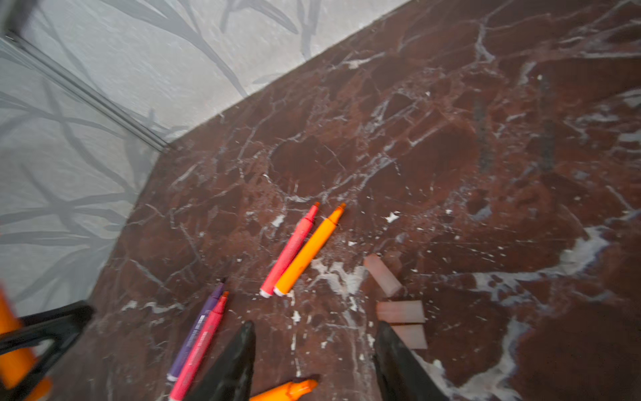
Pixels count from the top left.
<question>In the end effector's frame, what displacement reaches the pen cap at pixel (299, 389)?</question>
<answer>left by 1.0 cm, down by 13.9 cm, forward by 4.6 cm</answer>
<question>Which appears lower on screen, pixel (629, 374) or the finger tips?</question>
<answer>pixel (629, 374)</answer>
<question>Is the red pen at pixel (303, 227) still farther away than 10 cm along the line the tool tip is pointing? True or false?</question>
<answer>true</answer>
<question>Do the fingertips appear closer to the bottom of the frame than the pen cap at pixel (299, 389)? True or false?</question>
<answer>false</answer>
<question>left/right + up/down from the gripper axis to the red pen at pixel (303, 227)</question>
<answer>left by 0.7 cm, down by 6.4 cm</answer>
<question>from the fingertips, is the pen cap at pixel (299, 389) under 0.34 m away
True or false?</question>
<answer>true</answer>
